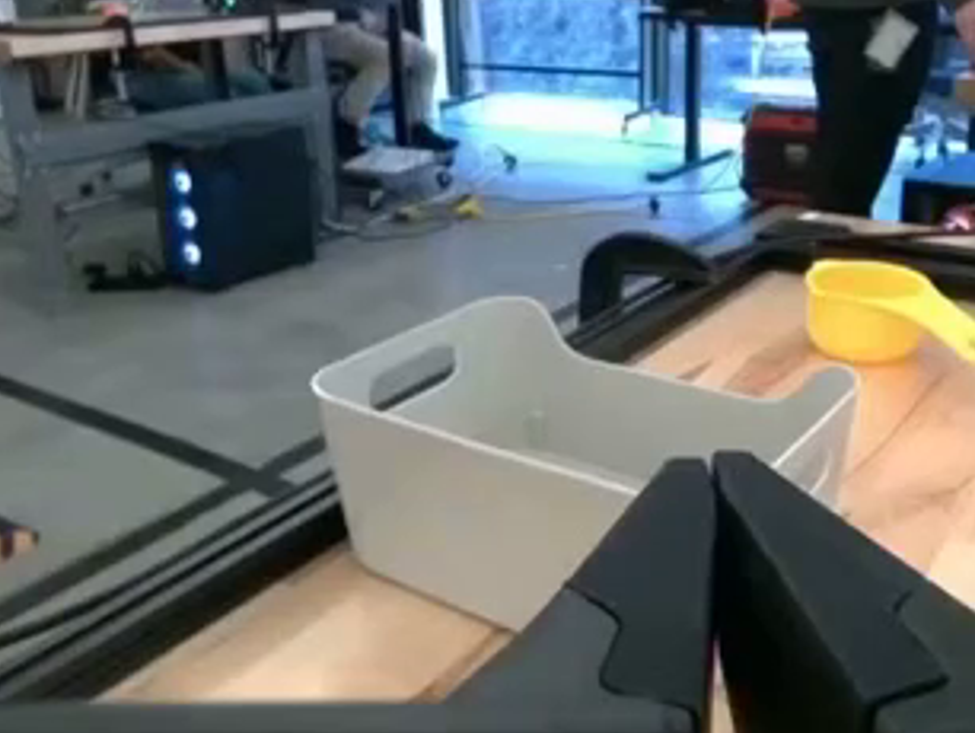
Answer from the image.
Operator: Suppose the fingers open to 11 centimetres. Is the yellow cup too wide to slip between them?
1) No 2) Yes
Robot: 1)
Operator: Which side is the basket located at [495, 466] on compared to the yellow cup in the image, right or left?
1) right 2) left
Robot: 2)
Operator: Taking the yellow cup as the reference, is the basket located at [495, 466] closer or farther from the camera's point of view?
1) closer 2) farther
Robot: 1)
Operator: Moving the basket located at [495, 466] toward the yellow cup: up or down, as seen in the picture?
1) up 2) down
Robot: 1)
